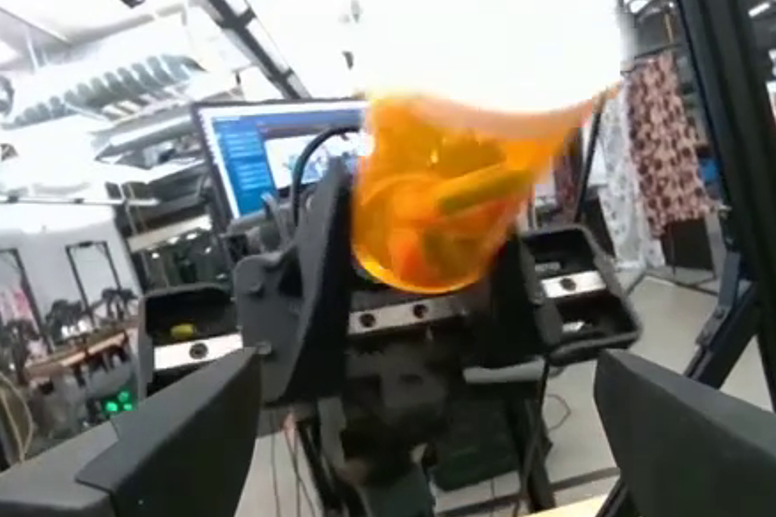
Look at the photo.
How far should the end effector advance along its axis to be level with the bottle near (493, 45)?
0.8cm

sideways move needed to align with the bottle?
right 1.1cm

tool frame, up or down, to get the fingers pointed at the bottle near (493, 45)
up

